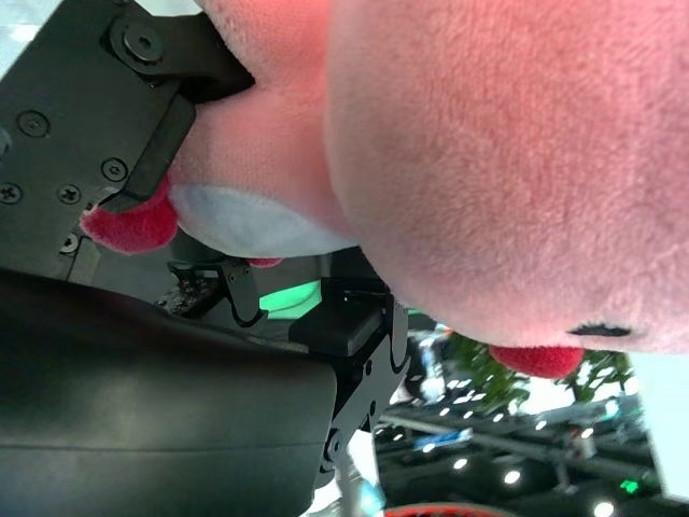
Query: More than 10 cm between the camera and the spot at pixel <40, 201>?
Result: No.
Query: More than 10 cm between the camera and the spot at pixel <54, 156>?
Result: No.
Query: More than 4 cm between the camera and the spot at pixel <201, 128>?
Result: Yes.
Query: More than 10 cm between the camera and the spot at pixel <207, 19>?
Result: No.
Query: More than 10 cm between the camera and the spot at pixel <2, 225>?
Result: No.
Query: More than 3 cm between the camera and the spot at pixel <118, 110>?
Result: Yes.
